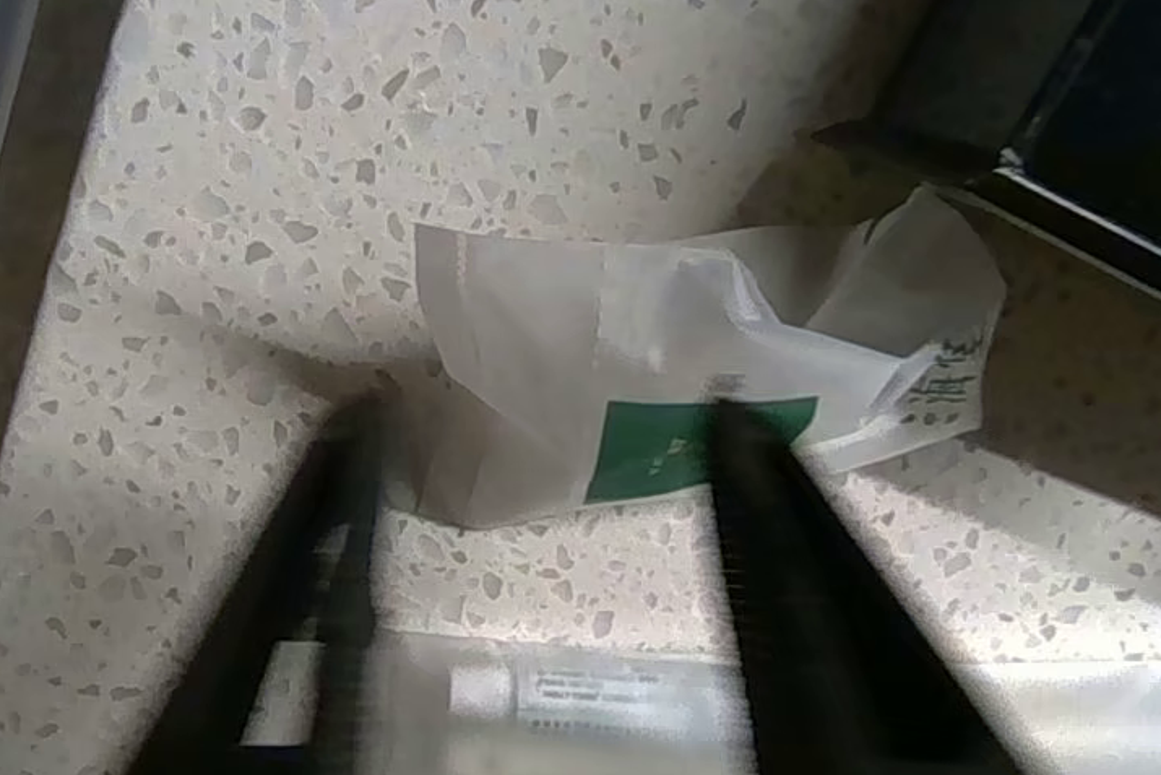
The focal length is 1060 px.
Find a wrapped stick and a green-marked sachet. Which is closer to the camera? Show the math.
Wrapped stick: pixel (559, 714), depth ≈ 18.1 cm
Green-marked sachet: pixel (689, 356), depth ≈ 12.7 cm
Comparison: 12.7 < 18.1
Answer: green-marked sachet
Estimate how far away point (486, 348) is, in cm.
13.5
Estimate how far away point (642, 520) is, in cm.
18.2
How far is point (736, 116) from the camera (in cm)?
15.7
